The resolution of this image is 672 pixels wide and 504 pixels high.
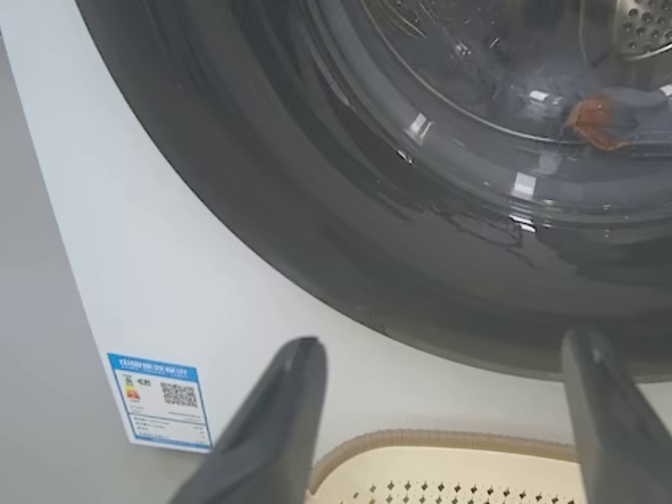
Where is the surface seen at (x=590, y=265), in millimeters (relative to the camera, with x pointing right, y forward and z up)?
(138, 337, -8)

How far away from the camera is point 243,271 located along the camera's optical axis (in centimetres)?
42.5

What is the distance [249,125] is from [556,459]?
0.999 feet

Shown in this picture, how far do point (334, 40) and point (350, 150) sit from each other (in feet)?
0.181

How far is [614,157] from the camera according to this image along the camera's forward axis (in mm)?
355

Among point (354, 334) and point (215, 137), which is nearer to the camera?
point (215, 137)

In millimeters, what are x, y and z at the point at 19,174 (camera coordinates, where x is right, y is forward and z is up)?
(-389, 893, 97)

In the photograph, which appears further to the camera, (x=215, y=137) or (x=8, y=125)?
(x=8, y=125)

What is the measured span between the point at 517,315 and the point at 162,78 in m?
0.217

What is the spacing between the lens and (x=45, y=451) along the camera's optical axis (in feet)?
1.983

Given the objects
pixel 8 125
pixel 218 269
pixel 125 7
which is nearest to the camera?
pixel 125 7

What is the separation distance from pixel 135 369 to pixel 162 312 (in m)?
0.073

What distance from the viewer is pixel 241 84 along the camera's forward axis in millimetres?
314

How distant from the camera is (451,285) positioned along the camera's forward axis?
13.92 inches

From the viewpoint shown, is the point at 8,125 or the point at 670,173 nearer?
the point at 670,173

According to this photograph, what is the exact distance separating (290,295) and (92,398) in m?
0.307

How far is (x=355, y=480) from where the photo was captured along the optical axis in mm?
453

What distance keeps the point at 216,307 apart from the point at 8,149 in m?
0.615

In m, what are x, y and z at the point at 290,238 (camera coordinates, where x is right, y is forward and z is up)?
(-0.022, 0.351, 0.007)

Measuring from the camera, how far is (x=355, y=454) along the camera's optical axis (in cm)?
44.2

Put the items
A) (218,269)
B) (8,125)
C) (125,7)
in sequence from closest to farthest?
1. (125,7)
2. (218,269)
3. (8,125)

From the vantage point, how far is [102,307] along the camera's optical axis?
47.7cm

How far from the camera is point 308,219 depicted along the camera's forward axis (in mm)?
342
